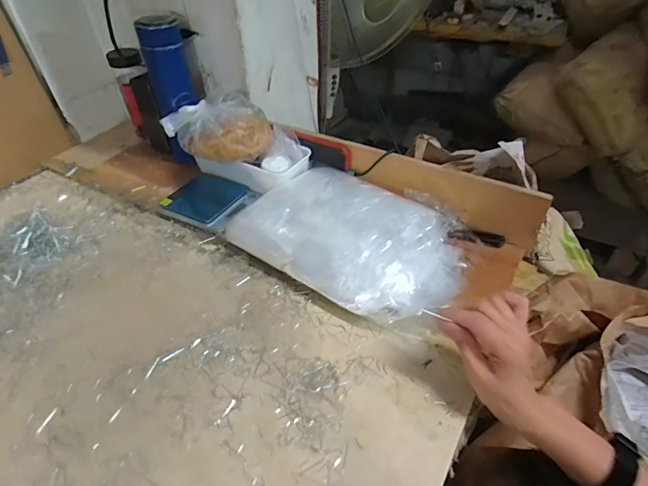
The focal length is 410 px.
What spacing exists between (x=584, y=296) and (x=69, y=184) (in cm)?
83.0

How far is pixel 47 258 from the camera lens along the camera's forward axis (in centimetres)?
56.0

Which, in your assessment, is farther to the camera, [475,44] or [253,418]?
[475,44]

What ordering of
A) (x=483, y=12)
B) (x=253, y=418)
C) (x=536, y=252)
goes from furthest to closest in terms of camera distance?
(x=483, y=12) > (x=536, y=252) > (x=253, y=418)

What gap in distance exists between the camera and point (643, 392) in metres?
0.556

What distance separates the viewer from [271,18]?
0.672 m

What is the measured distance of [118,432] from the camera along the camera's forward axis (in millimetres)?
382

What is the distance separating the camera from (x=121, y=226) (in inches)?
24.21

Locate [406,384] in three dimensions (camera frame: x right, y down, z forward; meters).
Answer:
(0.087, 0.150, 0.415)

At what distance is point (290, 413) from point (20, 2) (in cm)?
74.0

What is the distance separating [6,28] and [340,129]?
146.6 centimetres

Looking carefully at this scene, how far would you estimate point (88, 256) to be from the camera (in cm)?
57.0

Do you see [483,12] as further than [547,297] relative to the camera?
Yes

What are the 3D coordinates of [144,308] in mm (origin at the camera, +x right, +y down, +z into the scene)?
(-222, 82, 505)

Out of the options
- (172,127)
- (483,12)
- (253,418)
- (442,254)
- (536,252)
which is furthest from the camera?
(483,12)

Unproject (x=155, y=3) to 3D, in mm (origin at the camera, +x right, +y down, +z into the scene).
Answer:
(-263, -373, 677)

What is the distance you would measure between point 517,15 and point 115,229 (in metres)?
1.864

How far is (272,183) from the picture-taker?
0.633 metres

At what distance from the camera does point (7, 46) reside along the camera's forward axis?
669mm

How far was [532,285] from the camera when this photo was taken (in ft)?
2.088

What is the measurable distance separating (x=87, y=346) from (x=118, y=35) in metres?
0.517

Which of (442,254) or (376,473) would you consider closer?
(376,473)

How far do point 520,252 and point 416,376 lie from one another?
253 mm
